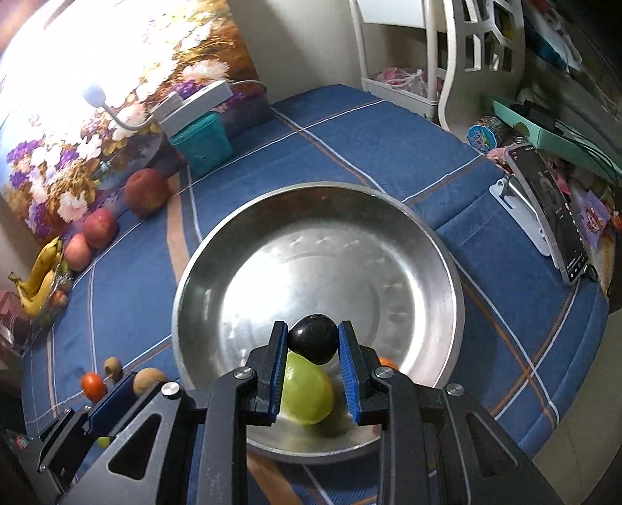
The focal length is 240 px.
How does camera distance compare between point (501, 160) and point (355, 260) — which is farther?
point (501, 160)

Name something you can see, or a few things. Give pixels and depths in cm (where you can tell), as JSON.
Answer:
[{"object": "green fruit", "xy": [305, 392], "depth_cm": 13.3}, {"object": "stand", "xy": [523, 217]}, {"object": "steel bowl", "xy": [272, 241], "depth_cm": 23.3}, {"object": "black round fruit", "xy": [313, 338], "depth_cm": 10.9}, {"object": "small orange fruit", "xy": [387, 362]}]

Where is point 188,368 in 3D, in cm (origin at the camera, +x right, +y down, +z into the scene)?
(-9.6, 8.0, 15.9)

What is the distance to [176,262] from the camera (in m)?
0.25

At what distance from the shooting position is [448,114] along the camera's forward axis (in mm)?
278

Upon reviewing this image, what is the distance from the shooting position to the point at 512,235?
0.18 metres

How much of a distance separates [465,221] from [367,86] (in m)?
0.44

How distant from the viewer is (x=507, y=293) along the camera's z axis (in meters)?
0.16

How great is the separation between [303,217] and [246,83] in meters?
0.30

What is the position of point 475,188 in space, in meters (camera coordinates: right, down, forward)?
(0.198, -0.094, 0.223)

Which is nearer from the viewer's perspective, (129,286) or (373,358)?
(373,358)

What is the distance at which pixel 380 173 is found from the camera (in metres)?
0.26

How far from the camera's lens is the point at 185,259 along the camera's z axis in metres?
0.24

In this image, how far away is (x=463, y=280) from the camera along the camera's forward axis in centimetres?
17.8

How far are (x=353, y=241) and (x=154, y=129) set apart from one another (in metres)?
0.38

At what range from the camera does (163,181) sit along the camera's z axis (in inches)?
11.91

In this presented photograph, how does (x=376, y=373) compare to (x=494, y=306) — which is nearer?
(x=376, y=373)

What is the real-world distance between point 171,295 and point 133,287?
0.08 metres
